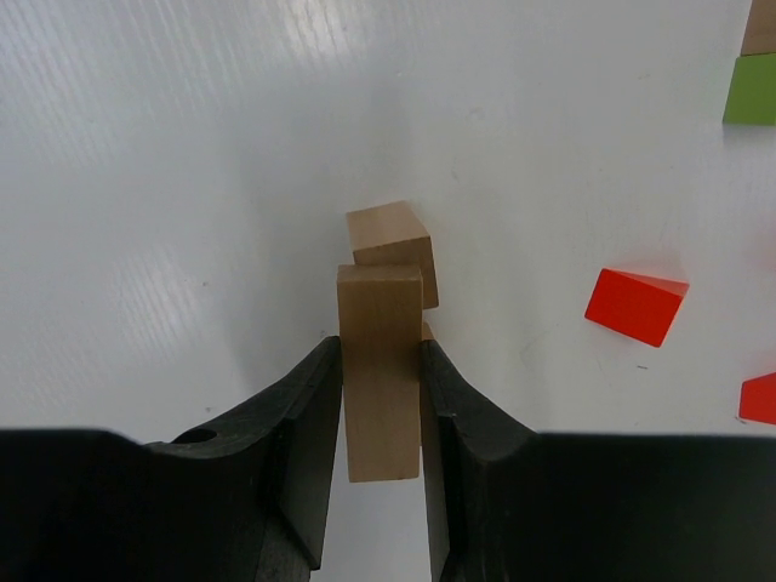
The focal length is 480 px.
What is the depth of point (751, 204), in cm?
21.3
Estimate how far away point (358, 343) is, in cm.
14.0
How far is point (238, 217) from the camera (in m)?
0.182
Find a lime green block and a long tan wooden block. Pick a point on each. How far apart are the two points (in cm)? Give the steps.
Lime green block: pixel (753, 85), depth: about 18.0 cm
Long tan wooden block: pixel (378, 297), depth: about 13.5 cm
Gap in the image plane: about 16.3 cm
Depth gap = 18.0 - 13.5 = 4.5 cm
Total distance = sqrt(gap in the image plane^2 + depth gap^2) = sqrt(16.3^2 + 4.5^2) = 16.9 cm
